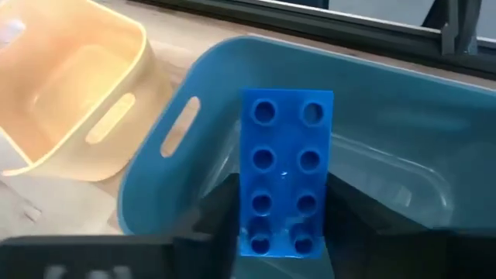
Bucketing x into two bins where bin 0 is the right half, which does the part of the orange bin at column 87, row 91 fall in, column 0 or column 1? column 1
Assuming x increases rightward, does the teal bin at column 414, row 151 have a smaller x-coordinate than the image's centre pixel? no
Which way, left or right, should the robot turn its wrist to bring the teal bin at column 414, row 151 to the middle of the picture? right
